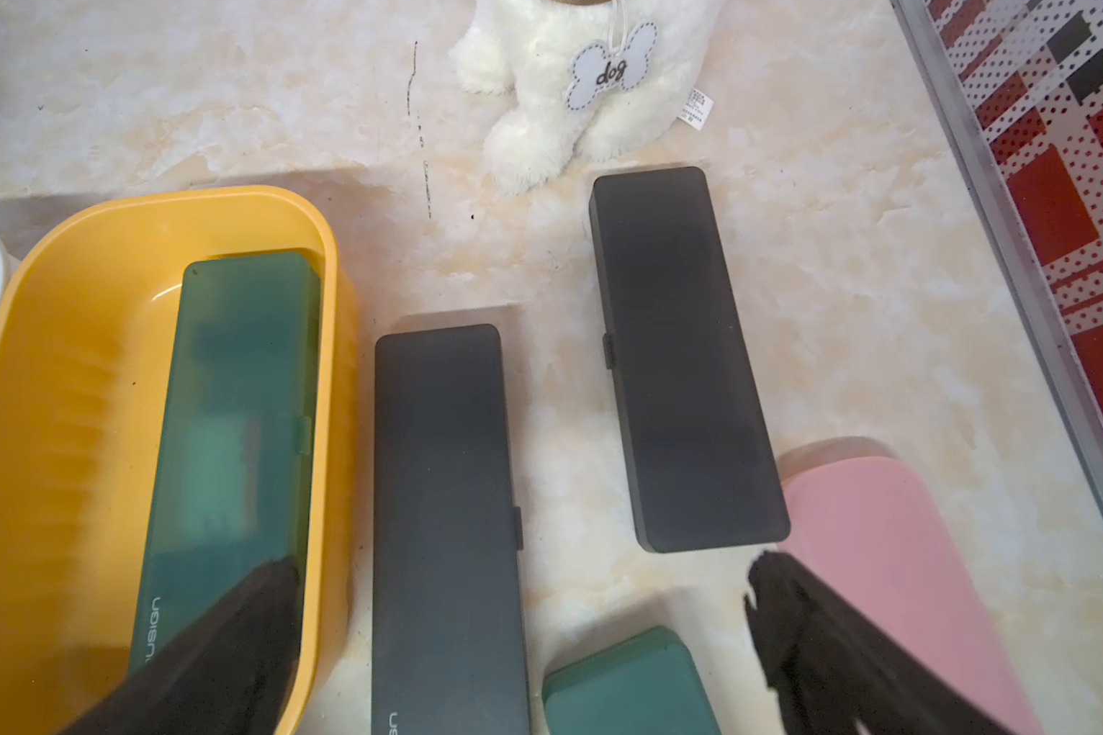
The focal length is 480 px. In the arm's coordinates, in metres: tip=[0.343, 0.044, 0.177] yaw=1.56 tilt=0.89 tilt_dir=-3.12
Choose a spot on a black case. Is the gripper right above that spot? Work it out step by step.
Black case: pixel (443, 533)
Where the gripper would land: (534, 573)
Gap right in the picture: about -0.043 m
Gap up in the picture: about 0.017 m
Picture right, in the arm's axes = (cos(yaw), sin(yaw)) = (cos(1.56), sin(1.56)) = (0.011, 1.000)
Picture up, in the arm's axes = (-sin(yaw), cos(yaw)) = (-1.000, 0.011)
Move = gap right * picture right + gap up * picture up = -0.043 * (0.011, 1.000) + 0.017 * (-1.000, 0.011) = (-0.017, -0.043) m
Goal = tip + move = (0.343, 0.044) + (-0.017, -0.043) = (0.326, 0.001) m
Length of the move = sqrt((-0.017)^2 + (-0.043)^2) = 0.046 m
Lined up (within 0.02 m)? 0.046 >= 0.02, so no
